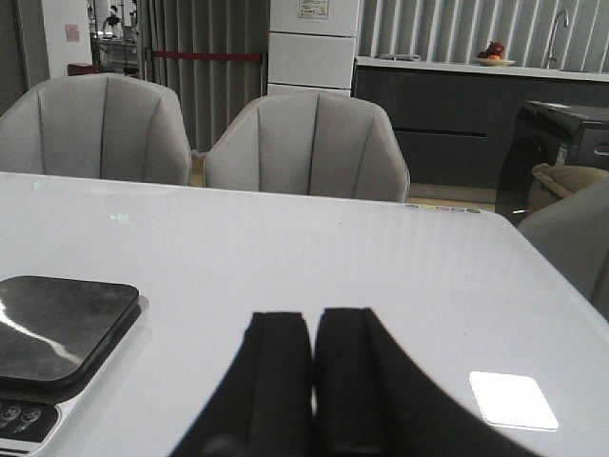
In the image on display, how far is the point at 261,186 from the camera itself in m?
1.185

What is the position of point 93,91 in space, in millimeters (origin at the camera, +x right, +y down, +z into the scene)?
(-521, -315, 1183)

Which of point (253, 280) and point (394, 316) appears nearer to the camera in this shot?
point (394, 316)

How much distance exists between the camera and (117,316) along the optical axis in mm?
414

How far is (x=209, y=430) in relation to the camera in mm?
75

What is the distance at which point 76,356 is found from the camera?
36.1 centimetres

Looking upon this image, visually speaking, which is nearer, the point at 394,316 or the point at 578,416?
the point at 578,416

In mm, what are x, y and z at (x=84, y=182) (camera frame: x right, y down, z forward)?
(-411, -67, 891)

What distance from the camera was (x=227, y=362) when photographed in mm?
430

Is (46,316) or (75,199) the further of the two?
(75,199)

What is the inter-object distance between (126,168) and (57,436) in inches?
36.65

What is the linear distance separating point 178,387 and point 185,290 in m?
0.162

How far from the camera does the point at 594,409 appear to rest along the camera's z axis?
0.404m

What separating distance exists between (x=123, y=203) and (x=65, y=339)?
1.489 feet

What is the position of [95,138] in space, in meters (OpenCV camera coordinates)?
(-0.521, -0.199, 1.191)

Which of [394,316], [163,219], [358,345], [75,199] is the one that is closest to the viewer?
[358,345]

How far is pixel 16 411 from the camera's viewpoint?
0.323 metres

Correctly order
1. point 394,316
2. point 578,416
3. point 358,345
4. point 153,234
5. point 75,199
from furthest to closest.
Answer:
point 75,199 > point 153,234 > point 394,316 > point 578,416 > point 358,345

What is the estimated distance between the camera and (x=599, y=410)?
0.403m

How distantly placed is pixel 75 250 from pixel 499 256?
59.3cm

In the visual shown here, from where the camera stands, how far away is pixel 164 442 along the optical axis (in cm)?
33.9

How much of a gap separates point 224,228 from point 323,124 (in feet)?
1.783

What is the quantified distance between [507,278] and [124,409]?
1.622ft
